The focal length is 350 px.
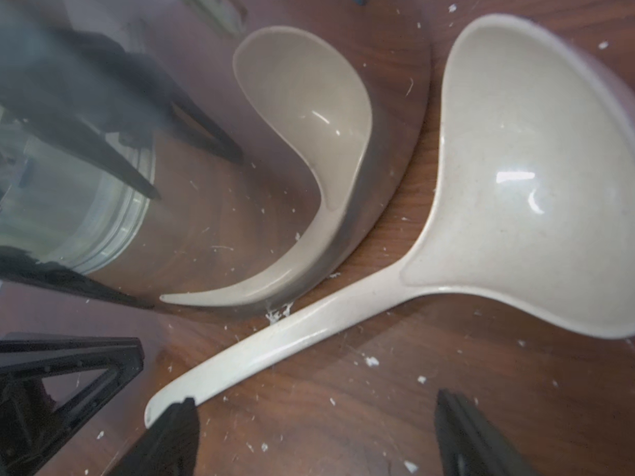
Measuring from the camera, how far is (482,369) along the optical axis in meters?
0.133

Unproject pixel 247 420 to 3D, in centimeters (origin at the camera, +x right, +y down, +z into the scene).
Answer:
(-3.6, 8.6, 18.1)

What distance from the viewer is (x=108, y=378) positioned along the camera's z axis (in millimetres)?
210

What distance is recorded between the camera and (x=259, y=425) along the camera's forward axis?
176 mm

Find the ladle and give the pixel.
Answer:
(534,187)

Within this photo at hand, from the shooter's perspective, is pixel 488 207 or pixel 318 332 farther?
pixel 318 332

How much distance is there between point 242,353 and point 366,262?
0.076 meters

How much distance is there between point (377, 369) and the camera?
15.3 centimetres

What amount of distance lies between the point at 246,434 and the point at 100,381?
101 millimetres

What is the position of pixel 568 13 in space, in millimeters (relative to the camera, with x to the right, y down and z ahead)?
(108, -92, 154)

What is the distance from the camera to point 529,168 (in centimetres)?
11.7

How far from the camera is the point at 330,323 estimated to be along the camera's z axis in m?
0.161

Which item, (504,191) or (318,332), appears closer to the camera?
(504,191)

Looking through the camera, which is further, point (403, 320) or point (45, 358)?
point (45, 358)

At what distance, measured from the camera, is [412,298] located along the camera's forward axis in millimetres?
153

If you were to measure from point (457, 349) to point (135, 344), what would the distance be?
190 mm

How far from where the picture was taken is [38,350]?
192mm

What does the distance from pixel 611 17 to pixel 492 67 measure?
8.1cm
